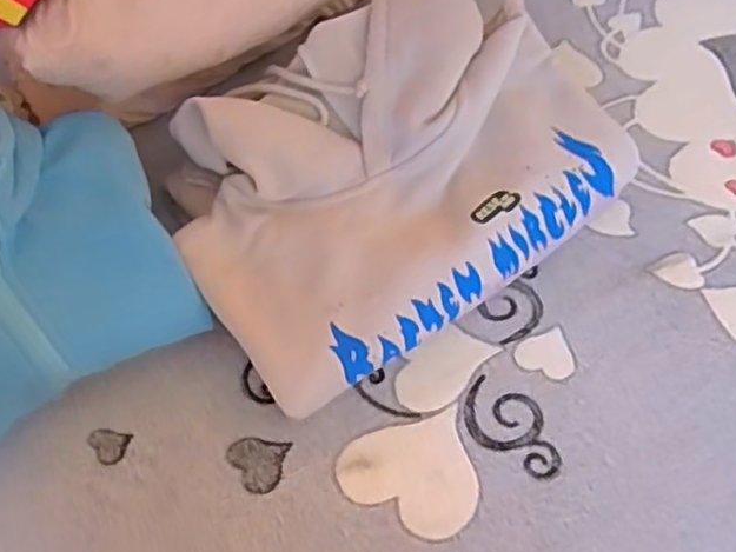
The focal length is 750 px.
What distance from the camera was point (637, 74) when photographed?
2.458 feet

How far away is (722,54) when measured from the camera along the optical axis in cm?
75.8

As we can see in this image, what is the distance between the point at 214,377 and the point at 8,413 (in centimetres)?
15.6

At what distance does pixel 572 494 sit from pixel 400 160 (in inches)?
11.12

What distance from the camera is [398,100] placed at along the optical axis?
602 mm

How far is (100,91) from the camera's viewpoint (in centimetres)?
58.4

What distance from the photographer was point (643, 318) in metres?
0.629

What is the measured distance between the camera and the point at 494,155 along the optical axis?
60.7 centimetres

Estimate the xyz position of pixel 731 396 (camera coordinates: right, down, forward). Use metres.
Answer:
(0.273, 0.091, 0.600)

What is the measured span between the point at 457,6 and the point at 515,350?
0.902 feet

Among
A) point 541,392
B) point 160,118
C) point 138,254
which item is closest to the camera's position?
point 138,254

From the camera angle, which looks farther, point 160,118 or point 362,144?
point 160,118

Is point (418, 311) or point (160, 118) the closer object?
point (418, 311)

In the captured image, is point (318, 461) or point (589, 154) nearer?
point (318, 461)

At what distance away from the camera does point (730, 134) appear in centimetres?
71.5

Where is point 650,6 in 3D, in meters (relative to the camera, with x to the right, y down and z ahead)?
(0.281, -0.271, 0.785)

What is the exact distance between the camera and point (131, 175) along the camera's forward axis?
54.7cm

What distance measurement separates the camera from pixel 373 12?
611 mm

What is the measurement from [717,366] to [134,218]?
0.462m

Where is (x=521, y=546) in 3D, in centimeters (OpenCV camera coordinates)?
(10.7, 19.2, 54.3)

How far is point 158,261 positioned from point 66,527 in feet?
0.672

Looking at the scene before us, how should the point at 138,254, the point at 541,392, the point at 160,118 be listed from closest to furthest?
1. the point at 138,254
2. the point at 541,392
3. the point at 160,118

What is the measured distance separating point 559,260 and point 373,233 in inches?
6.60
